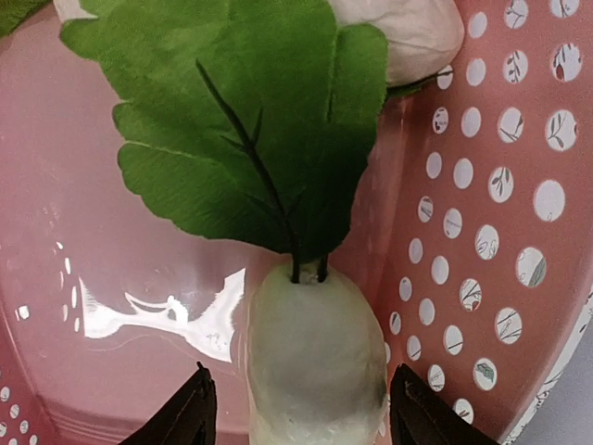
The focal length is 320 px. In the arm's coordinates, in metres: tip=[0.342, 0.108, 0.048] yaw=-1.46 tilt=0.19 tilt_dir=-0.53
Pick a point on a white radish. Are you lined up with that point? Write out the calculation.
White radish: at (315, 362)
Going straight down, the gripper lands at: (302, 382)
Error right in the image ~ 0.003 m
Error up in the image ~ 0.016 m
Image right, in the arm's axes = (cos(yaw), sin(yaw)) = (cos(-1.46), sin(-1.46)) = (0.111, -0.994)
Image up, in the arm's axes = (-sin(yaw), cos(yaw)) = (0.994, 0.111)
Move = error right * image right + error up * image up = 0.003 * (0.111, -0.994) + 0.016 * (0.994, 0.111) = (0.016, -0.001) m
Target = tip + move = (0.342, 0.108) + (0.016, -0.001) = (0.358, 0.107) m
Length of the move = sqrt(0.016**2 + (-0.001)**2) = 0.016 m
Lined up (within 0.02 m)? 0.016 < 0.02, so yes
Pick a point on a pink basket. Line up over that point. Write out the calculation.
Pink basket: at (482, 232)
Going straight down, the gripper lands at: (302, 382)
Error right in the image ~ 0.045 m
Error up in the image ~ 0.052 m
Image right, in the arm's axes = (cos(yaw), sin(yaw)) = (cos(-1.46), sin(-1.46)) = (0.111, -0.994)
Image up, in the arm's axes = (-sin(yaw), cos(yaw)) = (0.994, 0.111)
Move = error right * image right + error up * image up = 0.045 * (0.111, -0.994) + 0.052 * (0.994, 0.111) = (0.057, -0.039) m
Target = tip + move = (0.342, 0.108) + (0.057, -0.039) = (0.399, 0.069) m
Length of the move = sqrt(0.057**2 + (-0.039)**2) = 0.069 m
Lined up before the move (within 0.02 m)? 0.069 >= 0.02, so no
